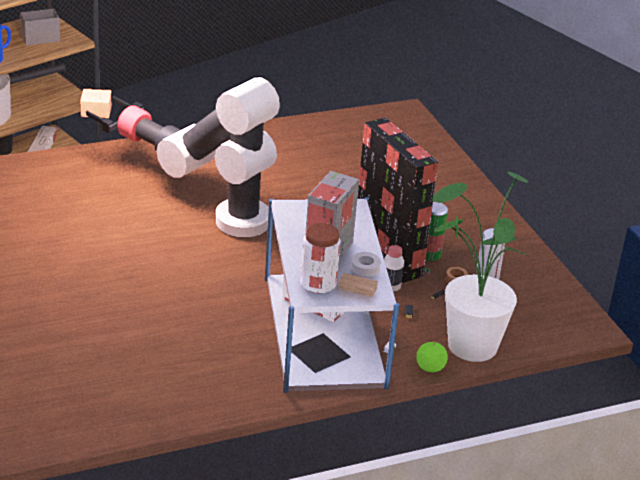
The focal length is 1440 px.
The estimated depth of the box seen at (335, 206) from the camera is 2.79 m.
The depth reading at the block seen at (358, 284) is 2.80 m.
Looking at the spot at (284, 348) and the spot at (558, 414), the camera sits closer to the spot at (284, 348).
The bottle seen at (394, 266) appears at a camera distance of 3.14 m.
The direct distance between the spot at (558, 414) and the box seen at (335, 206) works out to 1.76 m.
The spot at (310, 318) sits 3.05 m from the camera.
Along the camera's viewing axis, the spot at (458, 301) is 2.94 m out.
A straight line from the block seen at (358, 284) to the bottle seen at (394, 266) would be 0.35 m long.
